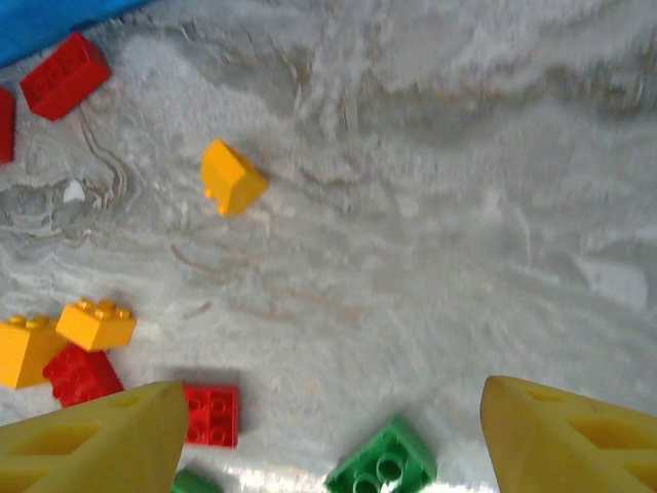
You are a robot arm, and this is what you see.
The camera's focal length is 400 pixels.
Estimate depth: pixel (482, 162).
Close to 223 mm.
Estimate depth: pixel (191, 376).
Close to 257 mm.
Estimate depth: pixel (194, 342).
Close to 260 mm.
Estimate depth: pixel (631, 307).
Close to 193 mm.
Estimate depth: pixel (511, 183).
Close to 217 mm.
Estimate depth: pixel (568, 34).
Close to 220 mm.
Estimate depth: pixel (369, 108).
About 248 mm from the camera.
